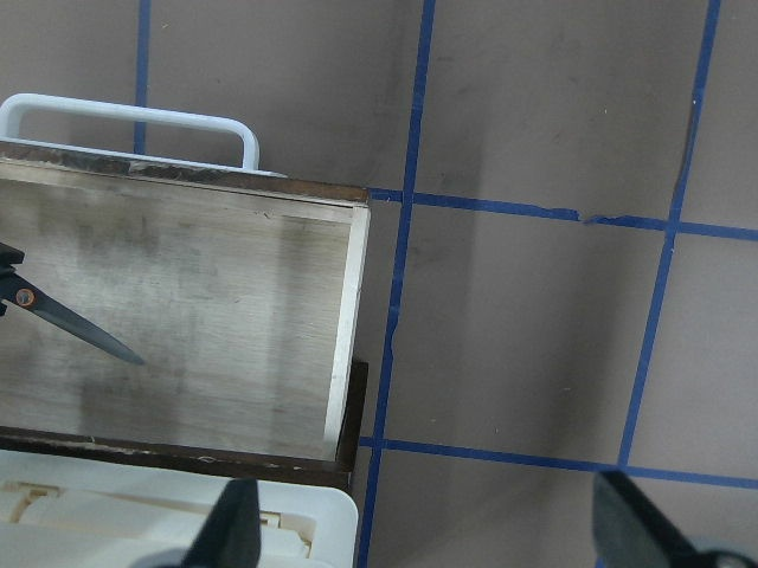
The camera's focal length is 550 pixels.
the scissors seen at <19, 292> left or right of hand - left
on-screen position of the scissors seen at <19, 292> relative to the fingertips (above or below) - above
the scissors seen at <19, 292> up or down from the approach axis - up
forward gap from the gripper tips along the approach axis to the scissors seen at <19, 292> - 151 mm
